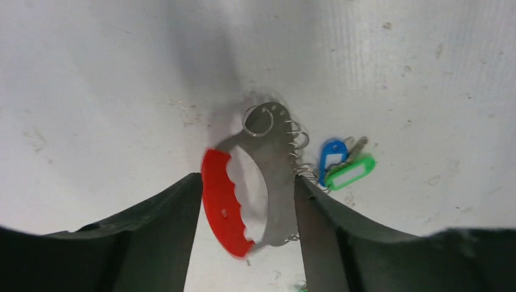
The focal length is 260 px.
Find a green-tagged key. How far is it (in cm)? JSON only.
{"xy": [344, 176], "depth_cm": 24.4}
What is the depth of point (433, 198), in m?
0.259
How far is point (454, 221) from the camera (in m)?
0.275
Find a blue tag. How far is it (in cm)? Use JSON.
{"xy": [334, 154], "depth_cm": 23.4}
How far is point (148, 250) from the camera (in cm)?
8.1
